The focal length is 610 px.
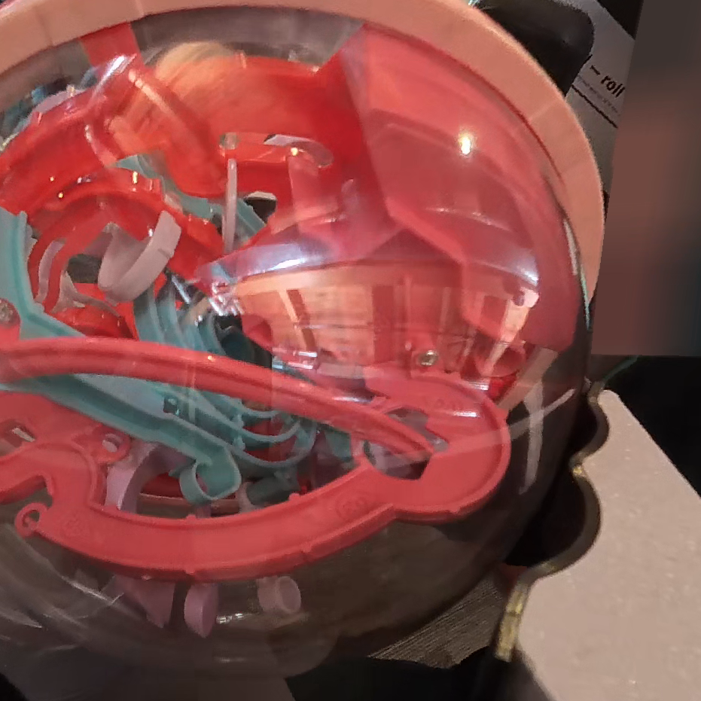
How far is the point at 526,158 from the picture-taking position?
112 millimetres

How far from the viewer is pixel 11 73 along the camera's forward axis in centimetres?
9.4

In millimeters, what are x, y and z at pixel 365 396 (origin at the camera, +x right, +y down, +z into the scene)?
(1, 8, 100)

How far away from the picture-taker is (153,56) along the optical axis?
9.8 centimetres

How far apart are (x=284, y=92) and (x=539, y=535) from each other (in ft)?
0.308

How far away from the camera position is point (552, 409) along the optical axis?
0.367 ft

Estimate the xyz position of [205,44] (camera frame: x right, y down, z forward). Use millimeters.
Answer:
(-24, -48, 99)

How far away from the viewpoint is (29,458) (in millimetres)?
92

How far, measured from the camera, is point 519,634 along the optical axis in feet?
0.235

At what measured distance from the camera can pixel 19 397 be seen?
0.092 meters

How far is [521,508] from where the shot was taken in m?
0.113

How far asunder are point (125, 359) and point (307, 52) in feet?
0.184

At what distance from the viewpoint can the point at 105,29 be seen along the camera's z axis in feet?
0.313

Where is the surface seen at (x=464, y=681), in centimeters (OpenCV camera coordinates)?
(5.5, 16.9, 30.6)
